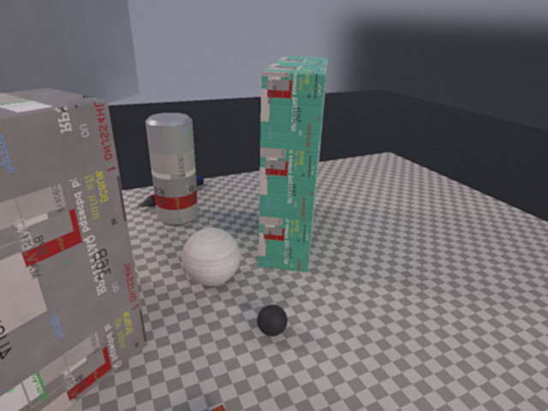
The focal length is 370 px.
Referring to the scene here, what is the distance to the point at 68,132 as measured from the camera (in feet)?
0.665

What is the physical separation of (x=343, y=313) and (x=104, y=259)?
0.212 m

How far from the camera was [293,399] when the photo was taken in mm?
266

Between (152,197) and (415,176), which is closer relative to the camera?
(152,197)

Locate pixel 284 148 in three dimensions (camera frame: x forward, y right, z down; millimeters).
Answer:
(342, 10, -52)

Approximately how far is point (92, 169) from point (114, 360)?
0.487 ft

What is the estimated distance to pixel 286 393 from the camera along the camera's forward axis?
0.270 m

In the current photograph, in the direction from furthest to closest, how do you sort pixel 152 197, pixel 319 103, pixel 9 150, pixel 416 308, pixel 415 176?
pixel 415 176 > pixel 152 197 > pixel 416 308 > pixel 319 103 > pixel 9 150

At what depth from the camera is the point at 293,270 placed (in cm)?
40.0

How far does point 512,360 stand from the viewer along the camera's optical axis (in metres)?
0.303

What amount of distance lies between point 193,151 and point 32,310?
0.902ft

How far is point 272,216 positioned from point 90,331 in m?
0.189

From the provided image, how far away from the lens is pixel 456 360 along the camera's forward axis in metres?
0.301

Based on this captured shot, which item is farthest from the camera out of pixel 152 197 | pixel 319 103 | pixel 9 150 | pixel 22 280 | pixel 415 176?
pixel 415 176

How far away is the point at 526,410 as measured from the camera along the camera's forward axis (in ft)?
0.866

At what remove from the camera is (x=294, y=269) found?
40.0 cm

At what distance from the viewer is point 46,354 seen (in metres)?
0.229

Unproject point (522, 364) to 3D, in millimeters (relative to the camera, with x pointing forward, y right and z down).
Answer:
(300, 200, 128)

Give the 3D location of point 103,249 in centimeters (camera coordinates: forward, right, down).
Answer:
(24.3, -11.1, 2.9)

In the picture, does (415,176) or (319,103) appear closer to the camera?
(319,103)

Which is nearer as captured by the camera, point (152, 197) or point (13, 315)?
point (13, 315)

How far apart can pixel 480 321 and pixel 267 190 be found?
0.231 metres

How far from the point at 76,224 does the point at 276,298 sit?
0.654 ft
